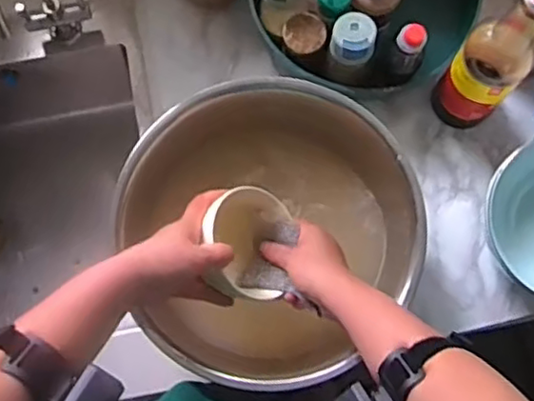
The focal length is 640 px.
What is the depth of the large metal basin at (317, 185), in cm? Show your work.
Endpoints: (113, 234), (427, 234)
Physical size ≈ 35.8 cm
Size in the image = 427 - 113 = 314 px
Distance = focal length · physical size / size in the image = 640 · 35.8 / 314 = 73.0 cm
